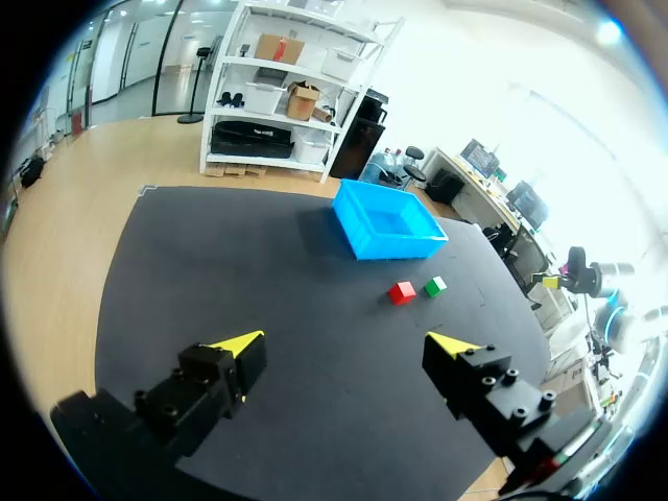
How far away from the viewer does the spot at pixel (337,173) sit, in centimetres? Measured from the camera, the spot at pixel (337,173) is 213.7 cm away.
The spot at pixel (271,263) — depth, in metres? The camera sees the spot at pixel (271,263) at a depth of 0.325 m.
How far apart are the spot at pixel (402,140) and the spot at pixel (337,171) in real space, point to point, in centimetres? Taking depth into account, the spot at pixel (402,140) and the spot at pixel (337,171) are 91.4 cm apart.
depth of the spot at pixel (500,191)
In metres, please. From the lens, the spot at pixel (500,191) is about 2.350 m away.
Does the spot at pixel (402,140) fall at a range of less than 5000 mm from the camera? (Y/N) Y
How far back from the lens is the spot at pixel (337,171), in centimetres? The range from the camera to the spot at pixel (337,171) is 211.4 cm.
